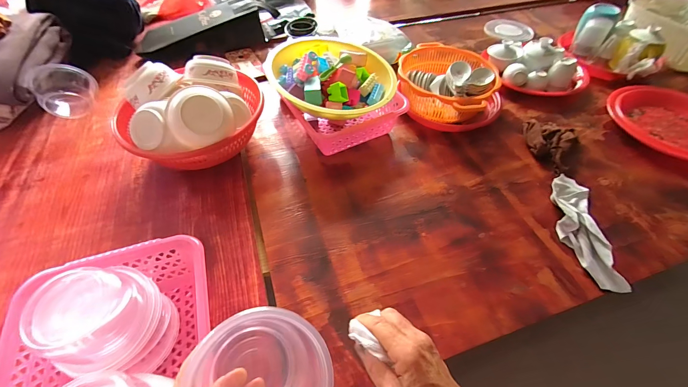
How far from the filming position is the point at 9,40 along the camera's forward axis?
2.101 ft

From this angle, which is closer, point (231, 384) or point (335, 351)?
point (231, 384)

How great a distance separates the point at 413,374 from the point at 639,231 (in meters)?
0.53

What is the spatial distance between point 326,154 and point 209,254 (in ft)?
0.92

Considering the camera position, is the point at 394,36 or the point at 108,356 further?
the point at 394,36

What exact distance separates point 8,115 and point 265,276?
2.258 ft

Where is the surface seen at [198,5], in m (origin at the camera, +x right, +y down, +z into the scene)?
(-0.487, -0.627, 1.032)

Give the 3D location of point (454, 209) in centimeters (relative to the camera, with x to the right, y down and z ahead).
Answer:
(19.4, 2.8, 54.4)

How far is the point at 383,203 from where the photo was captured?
55.3cm

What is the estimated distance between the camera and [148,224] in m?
0.53

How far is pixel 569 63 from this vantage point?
734 mm

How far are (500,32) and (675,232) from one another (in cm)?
72.0

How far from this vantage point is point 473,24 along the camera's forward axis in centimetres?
100.9

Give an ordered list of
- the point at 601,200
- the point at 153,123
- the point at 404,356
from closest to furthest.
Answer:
the point at 404,356 < the point at 153,123 < the point at 601,200

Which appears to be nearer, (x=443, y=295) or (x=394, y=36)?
(x=443, y=295)

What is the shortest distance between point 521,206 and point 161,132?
24.37 inches

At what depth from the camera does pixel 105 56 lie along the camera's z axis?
0.82 m

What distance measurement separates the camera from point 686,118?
71.3 cm

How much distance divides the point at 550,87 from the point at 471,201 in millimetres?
425

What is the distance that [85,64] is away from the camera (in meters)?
0.81

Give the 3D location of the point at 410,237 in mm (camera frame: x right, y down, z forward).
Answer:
(110, 73, 512)

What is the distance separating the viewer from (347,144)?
61.3 cm

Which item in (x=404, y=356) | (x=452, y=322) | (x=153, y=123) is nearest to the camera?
(x=404, y=356)
